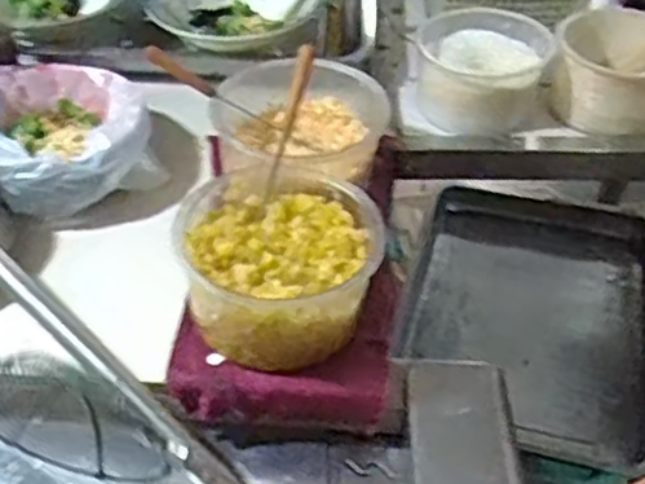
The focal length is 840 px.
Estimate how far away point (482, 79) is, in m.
0.82
